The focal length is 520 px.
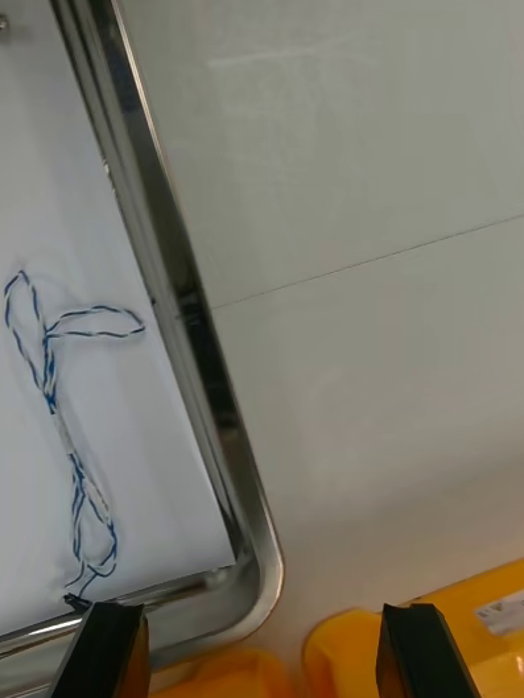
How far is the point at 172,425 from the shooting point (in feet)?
0.79

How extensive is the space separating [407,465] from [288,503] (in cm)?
6.4

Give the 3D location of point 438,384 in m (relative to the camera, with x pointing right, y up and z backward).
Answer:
(0.088, -0.018, -0.259)

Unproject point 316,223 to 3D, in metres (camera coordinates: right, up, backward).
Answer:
(0.024, 0.056, -0.237)

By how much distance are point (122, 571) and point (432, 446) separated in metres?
0.17

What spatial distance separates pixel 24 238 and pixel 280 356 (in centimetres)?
12.2

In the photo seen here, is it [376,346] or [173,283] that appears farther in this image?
[376,346]

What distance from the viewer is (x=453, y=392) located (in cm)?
26.1

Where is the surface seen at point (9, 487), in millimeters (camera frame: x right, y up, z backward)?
(-116, -64, -236)

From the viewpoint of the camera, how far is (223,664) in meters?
0.27

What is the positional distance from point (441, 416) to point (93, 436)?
17.0cm

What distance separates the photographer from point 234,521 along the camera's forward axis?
0.819ft

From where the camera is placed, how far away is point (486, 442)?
268 mm

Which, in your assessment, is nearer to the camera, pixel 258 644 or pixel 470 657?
pixel 470 657

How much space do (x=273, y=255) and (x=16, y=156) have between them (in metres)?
0.11

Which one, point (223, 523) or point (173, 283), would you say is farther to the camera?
point (223, 523)

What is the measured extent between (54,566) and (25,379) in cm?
9.3

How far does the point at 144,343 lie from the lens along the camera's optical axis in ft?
0.77

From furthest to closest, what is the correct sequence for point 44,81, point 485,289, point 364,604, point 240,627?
point 364,604
point 485,289
point 240,627
point 44,81

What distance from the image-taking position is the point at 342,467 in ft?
0.85

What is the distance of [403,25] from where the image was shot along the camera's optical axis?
8.95 inches

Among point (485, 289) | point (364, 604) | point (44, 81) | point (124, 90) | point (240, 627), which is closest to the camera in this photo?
point (124, 90)

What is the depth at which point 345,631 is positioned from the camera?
0.26 metres
